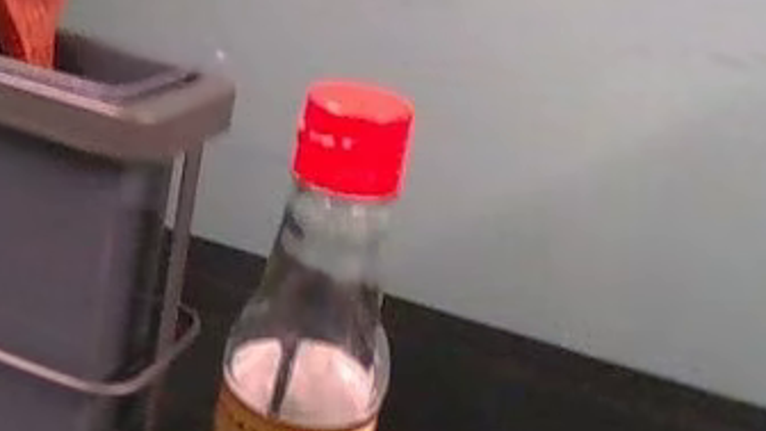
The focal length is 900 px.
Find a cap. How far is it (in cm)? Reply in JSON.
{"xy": [352, 144], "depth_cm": 22.2}
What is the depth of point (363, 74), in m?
0.80
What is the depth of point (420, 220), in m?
0.82
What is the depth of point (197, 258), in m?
0.53
